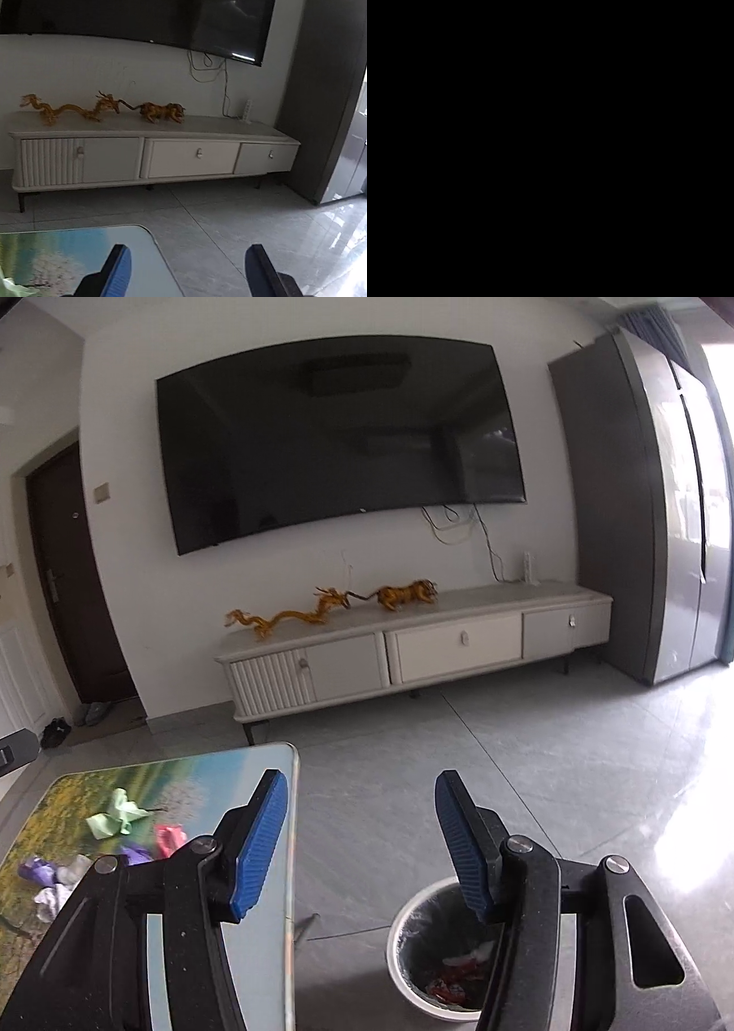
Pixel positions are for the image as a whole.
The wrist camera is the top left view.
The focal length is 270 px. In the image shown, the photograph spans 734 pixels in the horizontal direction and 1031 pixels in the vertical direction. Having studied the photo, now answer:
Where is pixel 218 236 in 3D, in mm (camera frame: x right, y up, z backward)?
(172, -434, -1285)

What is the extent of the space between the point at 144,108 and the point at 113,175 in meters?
0.391

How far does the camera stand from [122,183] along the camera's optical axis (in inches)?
53.05

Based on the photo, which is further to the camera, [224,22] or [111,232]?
[224,22]

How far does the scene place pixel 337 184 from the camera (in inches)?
70.63

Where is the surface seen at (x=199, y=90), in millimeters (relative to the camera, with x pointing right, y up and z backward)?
(98, 370, -1698)

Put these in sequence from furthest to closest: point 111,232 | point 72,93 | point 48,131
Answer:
point 72,93 > point 48,131 > point 111,232

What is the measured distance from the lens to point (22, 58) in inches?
43.91

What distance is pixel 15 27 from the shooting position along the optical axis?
1.002 meters

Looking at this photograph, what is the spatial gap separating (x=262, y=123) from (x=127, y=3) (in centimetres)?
132.4

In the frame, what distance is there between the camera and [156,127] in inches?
54.13

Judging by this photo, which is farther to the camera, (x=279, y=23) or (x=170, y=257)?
(x=279, y=23)

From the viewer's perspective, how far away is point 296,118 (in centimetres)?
196.2

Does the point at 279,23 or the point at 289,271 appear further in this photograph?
the point at 279,23

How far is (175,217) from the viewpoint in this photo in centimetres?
136.8

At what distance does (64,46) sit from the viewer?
1.203 m

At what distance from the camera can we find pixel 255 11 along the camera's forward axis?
1.549 m

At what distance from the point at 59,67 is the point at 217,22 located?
91.6cm

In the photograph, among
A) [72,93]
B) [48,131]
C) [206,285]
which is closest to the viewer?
[206,285]

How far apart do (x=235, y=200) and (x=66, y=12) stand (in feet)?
4.707

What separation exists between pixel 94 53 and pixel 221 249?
1.152m

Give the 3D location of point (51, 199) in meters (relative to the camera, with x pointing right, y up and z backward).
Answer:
(-0.687, -0.248, -1.280)

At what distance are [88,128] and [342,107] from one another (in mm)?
1567
